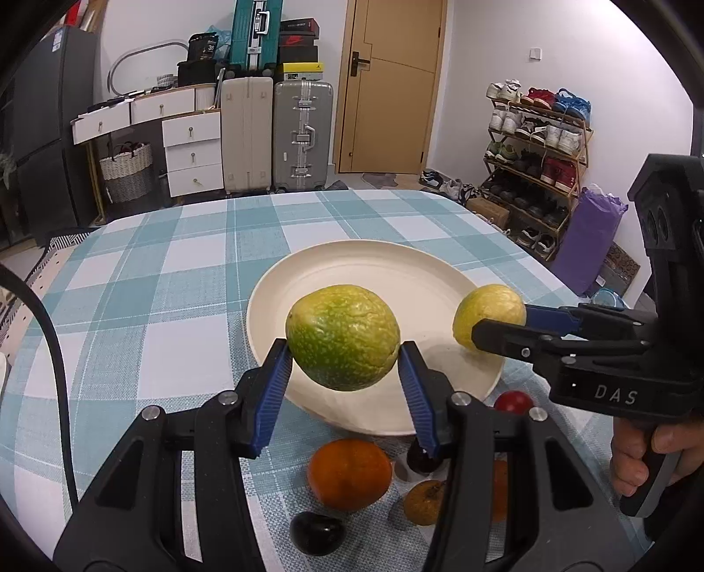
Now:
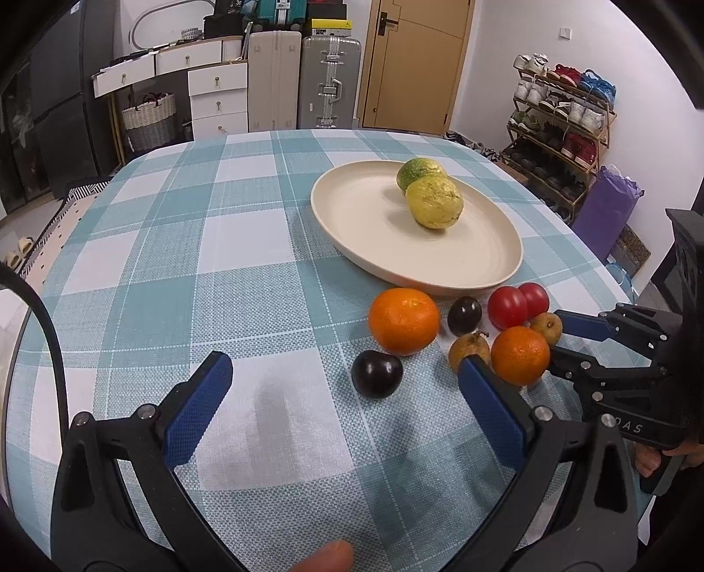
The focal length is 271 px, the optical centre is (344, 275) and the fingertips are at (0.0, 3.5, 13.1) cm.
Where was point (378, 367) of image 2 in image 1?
[318, 532]
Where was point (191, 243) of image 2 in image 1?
[131, 360]
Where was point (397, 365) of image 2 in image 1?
[338, 527]
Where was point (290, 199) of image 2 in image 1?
[234, 300]
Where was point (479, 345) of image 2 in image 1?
[435, 500]
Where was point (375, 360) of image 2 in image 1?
[315, 523]
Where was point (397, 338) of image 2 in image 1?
[339, 497]
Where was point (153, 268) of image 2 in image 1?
[97, 385]
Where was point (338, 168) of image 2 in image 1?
[285, 259]
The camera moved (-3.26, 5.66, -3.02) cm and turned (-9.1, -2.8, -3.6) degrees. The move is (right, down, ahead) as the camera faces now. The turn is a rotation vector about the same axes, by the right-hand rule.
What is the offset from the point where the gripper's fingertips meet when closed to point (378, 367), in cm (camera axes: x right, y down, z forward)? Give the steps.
Match in image 1: (318, 532)
Lens distortion: too large to triangulate
Depth: about 12.4 cm
Right of the camera: about 1.7 cm
Down from the camera: about 4.4 cm
From the fingertips = (right, down, depth) - fingertips = (1.7, 4.4, 12.4) - (0.0, 3.5, 13.1) = (1.7, 0.9, -0.7) cm
Would closing now pinch that exact spot? yes
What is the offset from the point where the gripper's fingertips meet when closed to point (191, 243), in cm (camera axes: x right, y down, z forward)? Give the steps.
Match in image 1: (131, 360)
Lens distortion: too large to triangulate
Depth: about 20.4 cm
Right of the camera: about -13.1 cm
Down from the camera: about -2.7 cm
From the fingertips = (right, down, depth) - fingertips = (-13.1, -2.7, 20.4) - (0.0, 3.5, 13.1) = (-13.1, -6.2, 7.3) cm
Would closing now pinch that exact spot? no
